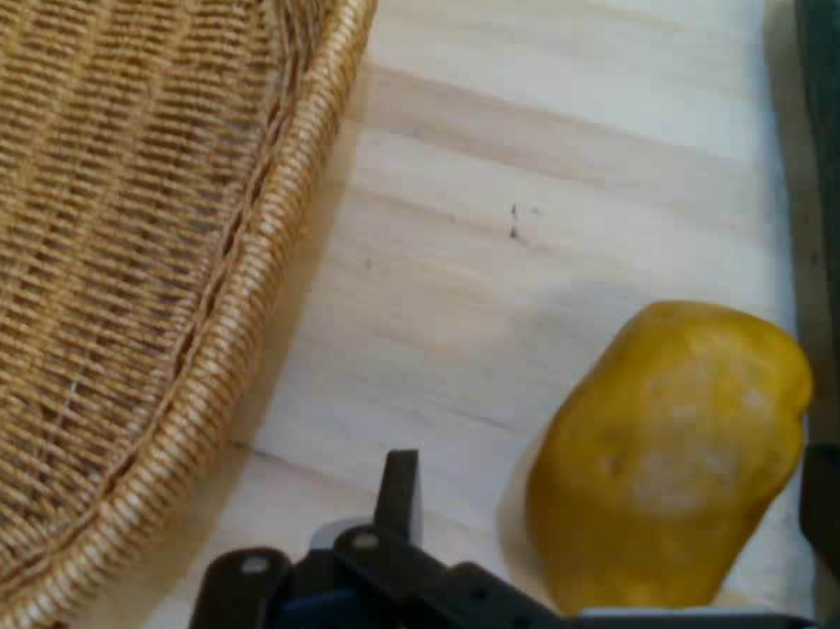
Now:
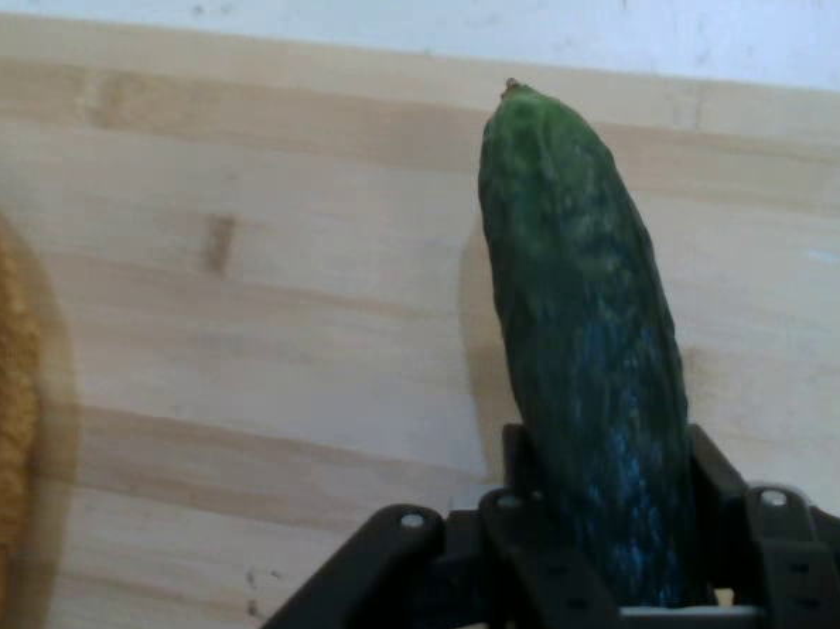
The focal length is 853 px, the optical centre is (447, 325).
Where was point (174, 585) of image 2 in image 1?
[447, 209]
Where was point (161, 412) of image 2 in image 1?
[443, 79]
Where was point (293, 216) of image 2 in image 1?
out of view
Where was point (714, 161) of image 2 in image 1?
out of view
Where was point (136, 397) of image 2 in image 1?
[422, 65]
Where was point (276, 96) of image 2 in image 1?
out of view
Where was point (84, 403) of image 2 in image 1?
[376, 64]
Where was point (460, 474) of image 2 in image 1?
[701, 155]
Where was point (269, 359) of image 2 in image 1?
[539, 50]
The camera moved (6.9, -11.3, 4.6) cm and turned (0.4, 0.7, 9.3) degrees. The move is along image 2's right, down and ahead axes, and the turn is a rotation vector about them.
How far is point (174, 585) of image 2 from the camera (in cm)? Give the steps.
Same point in image 1: (447, 209)
Lens distortion: small
Corrected for the turn = (447, 209) rotated by (-0.4, -0.7, -9.3) degrees = (418, 217)
Shift in y = 217 - 585 = -368 px
Pixels from centre = 217 - 325 = -108 px
Depth = (focal length * move down - pixels from centre * move ahead) / shift = (853 * (-11.3) - (-108) * 4.6) / (-368) = (-9638.9 - (-496.8)) / (-368) = -9142.1 / (-368) = 24.8 cm
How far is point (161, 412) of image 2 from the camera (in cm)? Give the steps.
Same point in image 1: (443, 79)
Lens distortion: small
Corrected for the turn = (443, 79) rotated by (-0.4, -0.7, -9.3) degrees = (393, 90)
Shift in y = 90 - 412 = -322 px
Pixels from centre = 90 - 325 = -235 px
Depth = (focal length * move down - pixels from centre * move ahead) / shift = (853 * (-11.3) - (-235) * 4.6) / (-322) = (-9638.9 - (-1081)) / (-322) = -8557.9 / (-322) = 26.6 cm
